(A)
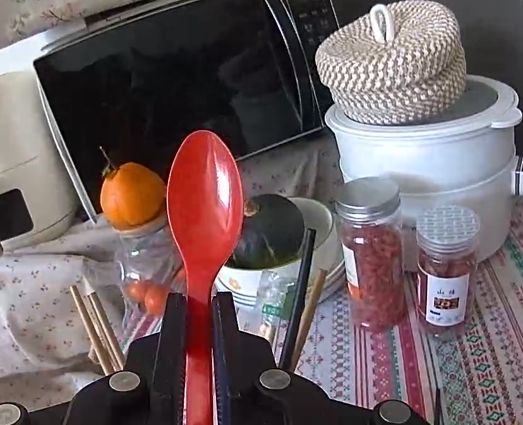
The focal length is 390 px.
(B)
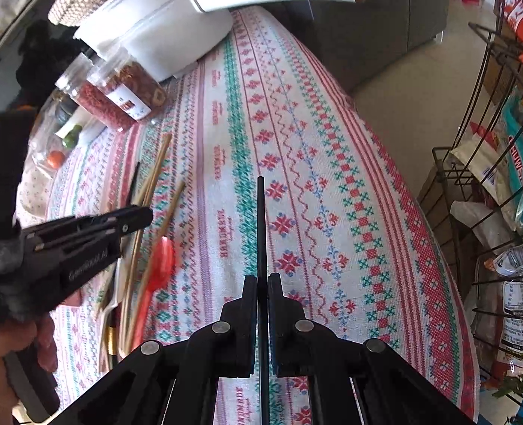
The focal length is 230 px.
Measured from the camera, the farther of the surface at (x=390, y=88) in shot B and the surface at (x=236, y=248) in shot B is the surface at (x=390, y=88) in shot B.
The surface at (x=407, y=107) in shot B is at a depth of 19.0 inches.
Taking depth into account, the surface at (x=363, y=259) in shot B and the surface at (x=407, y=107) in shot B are 22.5 inches apart.
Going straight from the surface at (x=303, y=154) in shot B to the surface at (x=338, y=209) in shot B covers 2.2 inches.
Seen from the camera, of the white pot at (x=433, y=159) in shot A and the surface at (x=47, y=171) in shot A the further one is the surface at (x=47, y=171) in shot A.
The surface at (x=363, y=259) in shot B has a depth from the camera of 5.4 inches.
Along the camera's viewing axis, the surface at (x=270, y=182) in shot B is 7.2 inches out.
